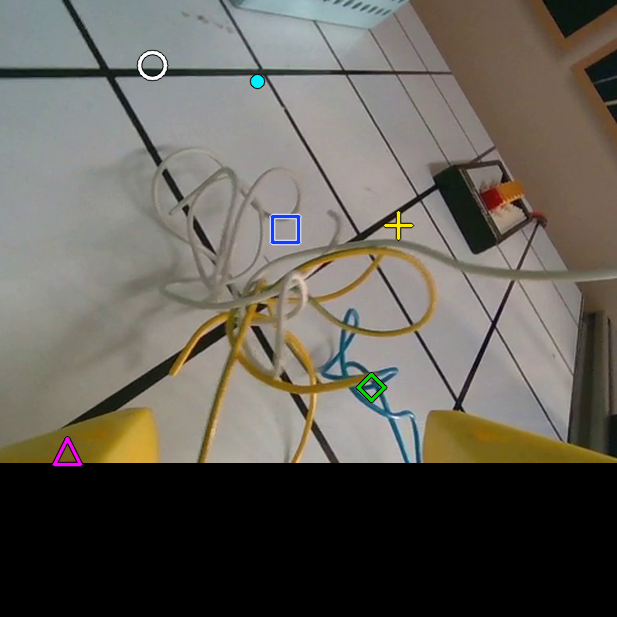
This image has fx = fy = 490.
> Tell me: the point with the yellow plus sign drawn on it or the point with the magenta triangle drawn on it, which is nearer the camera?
The point with the magenta triangle drawn on it.
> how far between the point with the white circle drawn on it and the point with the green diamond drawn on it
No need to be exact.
155 mm.
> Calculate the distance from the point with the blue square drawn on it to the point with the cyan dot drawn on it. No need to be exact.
86 mm.
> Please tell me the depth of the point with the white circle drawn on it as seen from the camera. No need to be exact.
193 mm.
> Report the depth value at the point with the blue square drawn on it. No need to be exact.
209 mm.
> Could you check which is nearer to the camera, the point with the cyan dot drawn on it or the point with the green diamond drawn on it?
The point with the green diamond drawn on it.
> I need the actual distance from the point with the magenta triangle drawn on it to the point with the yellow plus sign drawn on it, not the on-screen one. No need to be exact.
244 mm.
